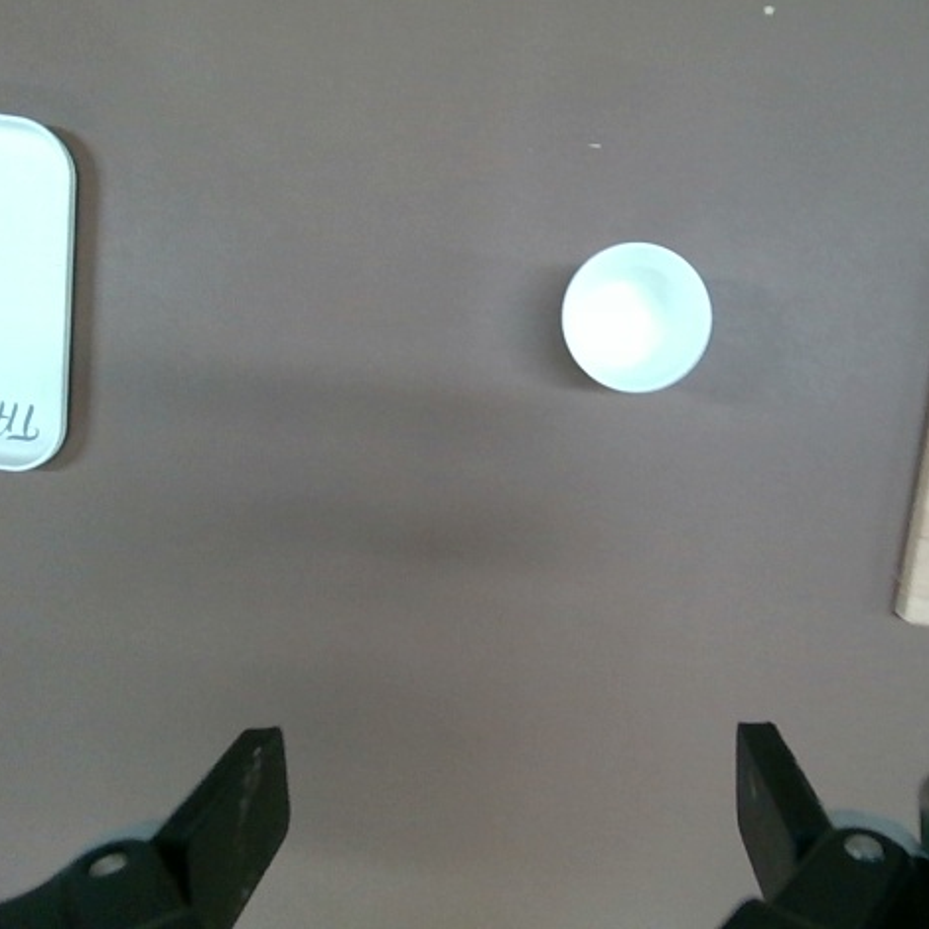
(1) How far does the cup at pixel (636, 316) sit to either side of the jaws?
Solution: 58 mm to the right to line up with the cup at pixel (636, 316).
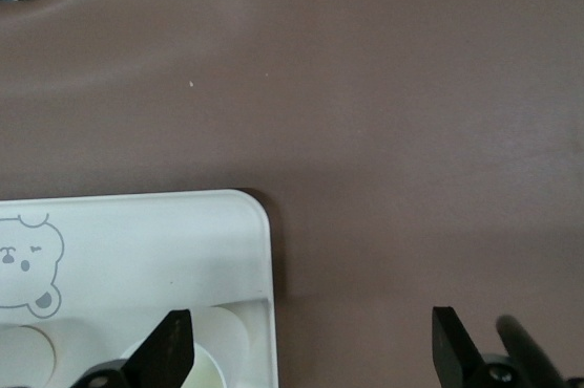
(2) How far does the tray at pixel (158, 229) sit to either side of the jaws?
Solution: 138 mm to the left to line up with the tray at pixel (158, 229).
